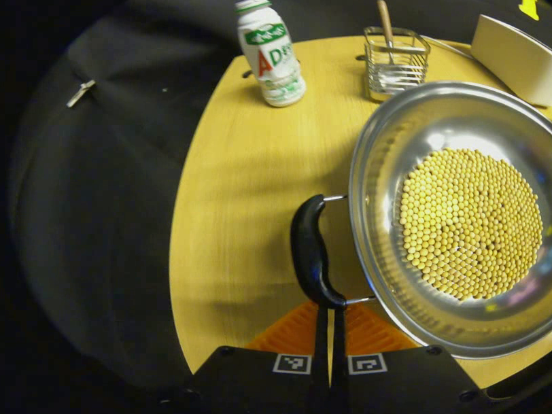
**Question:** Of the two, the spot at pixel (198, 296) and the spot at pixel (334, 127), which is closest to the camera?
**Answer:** The spot at pixel (198, 296)

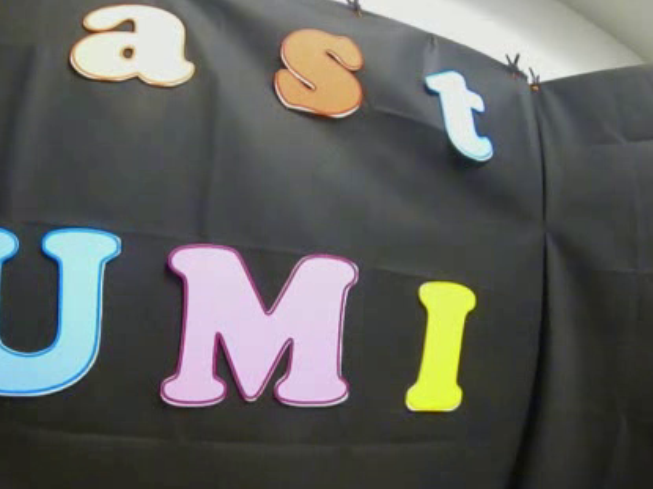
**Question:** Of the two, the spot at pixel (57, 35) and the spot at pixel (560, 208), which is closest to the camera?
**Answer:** The spot at pixel (57, 35)

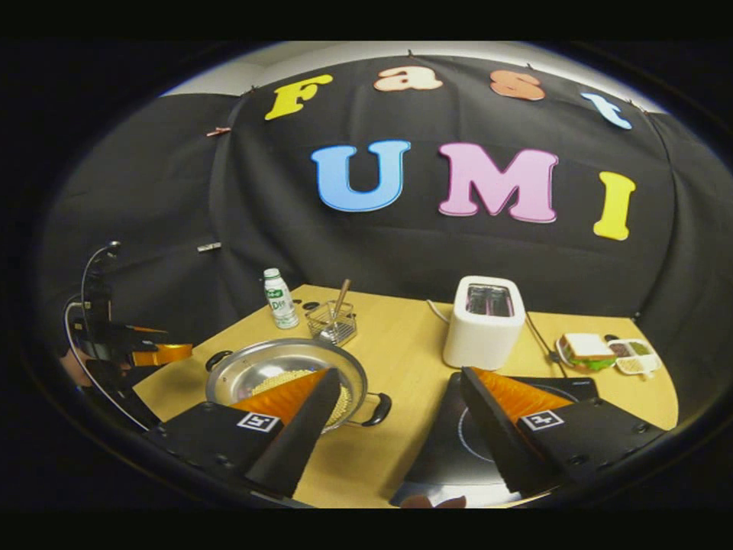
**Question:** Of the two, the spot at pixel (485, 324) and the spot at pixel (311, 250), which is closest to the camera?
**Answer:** The spot at pixel (485, 324)

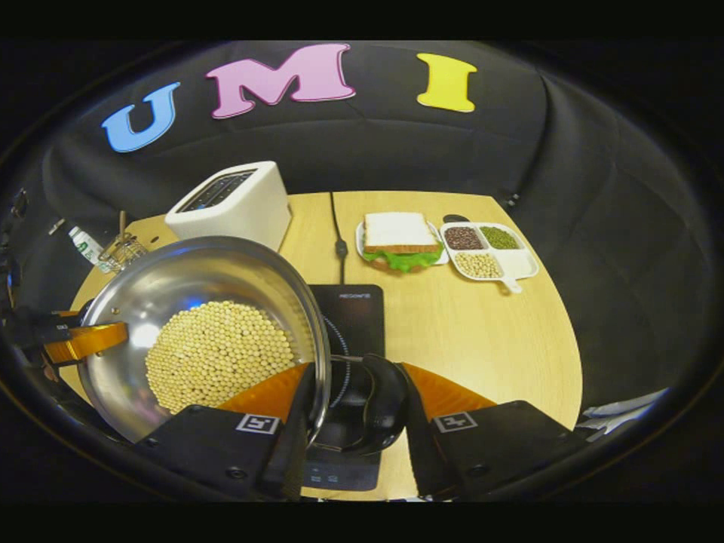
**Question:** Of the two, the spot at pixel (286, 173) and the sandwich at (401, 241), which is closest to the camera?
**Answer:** The sandwich at (401, 241)

